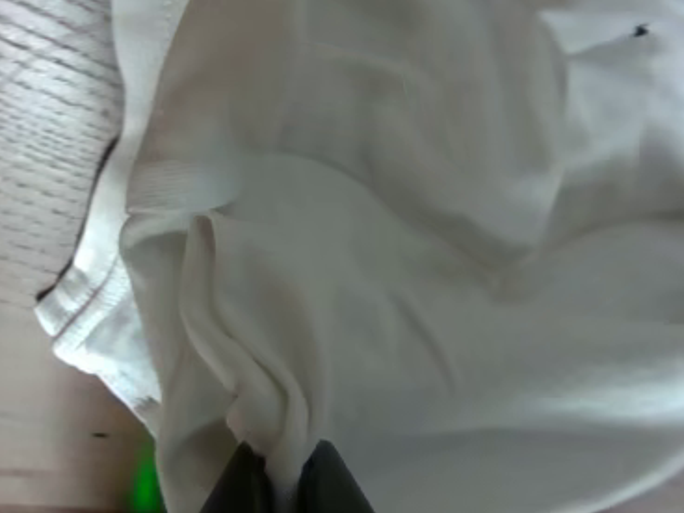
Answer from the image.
Of the point at (145,510) and the point at (52,461), which sits deeper in the scene? I think the point at (145,510).
Of the point at (17,69) and the point at (683,194), which sits deeper in the scene? I think the point at (683,194).
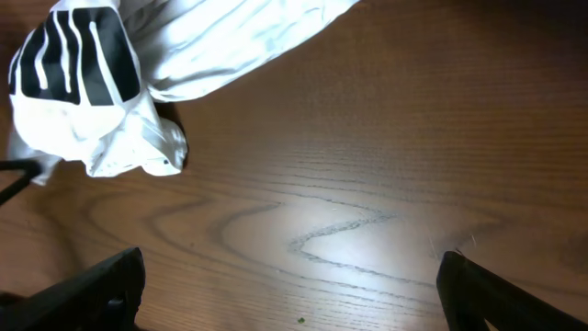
Of the point at (43,81) and the point at (522,48), which sits deeper in the scene? I think the point at (43,81).
Of the point at (109,142) and the point at (525,107), which sits deeper in the scene? I think the point at (109,142).
